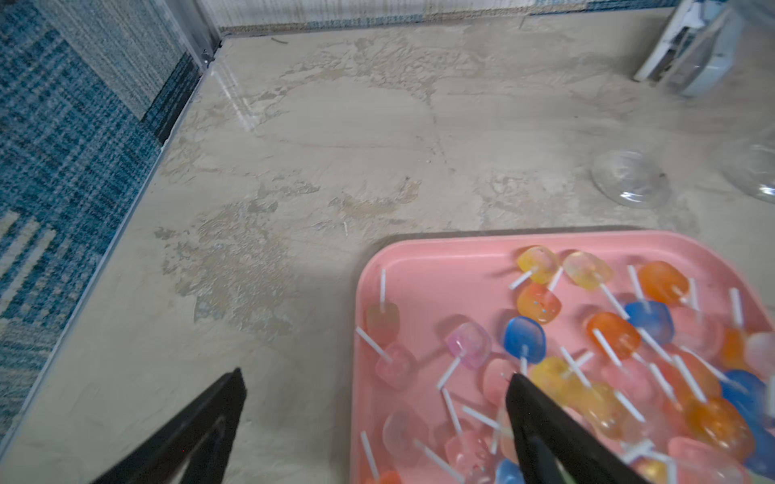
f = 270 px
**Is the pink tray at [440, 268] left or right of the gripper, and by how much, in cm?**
right 4.2 cm

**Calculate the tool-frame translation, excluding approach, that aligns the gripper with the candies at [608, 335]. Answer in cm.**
right 12.5 cm, down 2.3 cm

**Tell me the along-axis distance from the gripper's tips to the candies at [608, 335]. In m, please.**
0.045 m

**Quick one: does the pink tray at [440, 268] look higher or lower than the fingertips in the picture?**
higher

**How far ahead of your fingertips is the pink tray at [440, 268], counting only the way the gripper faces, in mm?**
84 mm

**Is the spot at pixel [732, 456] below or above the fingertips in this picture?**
below

